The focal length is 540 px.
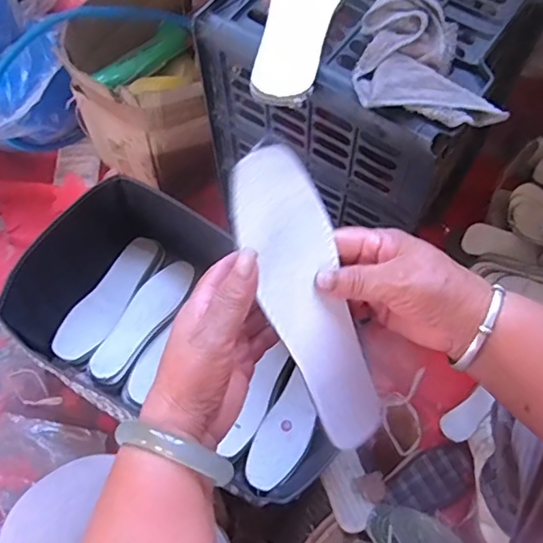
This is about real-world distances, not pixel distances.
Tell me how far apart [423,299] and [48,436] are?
68.0 cm

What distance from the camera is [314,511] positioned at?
29.46 inches

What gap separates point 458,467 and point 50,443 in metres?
0.604

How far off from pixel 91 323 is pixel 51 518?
1.887ft

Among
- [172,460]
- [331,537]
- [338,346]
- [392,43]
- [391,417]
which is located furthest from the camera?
[391,417]

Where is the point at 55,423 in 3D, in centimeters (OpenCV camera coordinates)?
(-32.9, 23.2, 82.5)

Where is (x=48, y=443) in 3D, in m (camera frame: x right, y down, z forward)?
(-0.334, 0.259, 0.813)

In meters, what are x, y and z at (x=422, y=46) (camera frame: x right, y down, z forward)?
(0.135, -0.202, 0.484)

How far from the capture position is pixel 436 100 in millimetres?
458

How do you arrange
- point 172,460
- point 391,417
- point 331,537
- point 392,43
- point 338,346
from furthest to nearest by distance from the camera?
1. point 391,417
2. point 331,537
3. point 392,43
4. point 338,346
5. point 172,460

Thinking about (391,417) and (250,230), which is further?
(391,417)

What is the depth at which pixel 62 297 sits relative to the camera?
81.9 cm

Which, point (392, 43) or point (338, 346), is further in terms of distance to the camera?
point (392, 43)

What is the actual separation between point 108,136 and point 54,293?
281mm

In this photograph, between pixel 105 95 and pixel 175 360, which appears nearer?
pixel 175 360

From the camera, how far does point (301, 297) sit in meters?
0.366

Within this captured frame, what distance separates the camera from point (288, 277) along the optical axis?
0.360 m

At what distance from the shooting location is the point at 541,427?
353mm

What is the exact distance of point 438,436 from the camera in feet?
2.611

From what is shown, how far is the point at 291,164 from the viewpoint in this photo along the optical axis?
0.359 m

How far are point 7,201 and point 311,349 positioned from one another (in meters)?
0.850

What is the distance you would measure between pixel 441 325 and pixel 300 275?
0.325 ft

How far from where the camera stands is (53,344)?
850mm
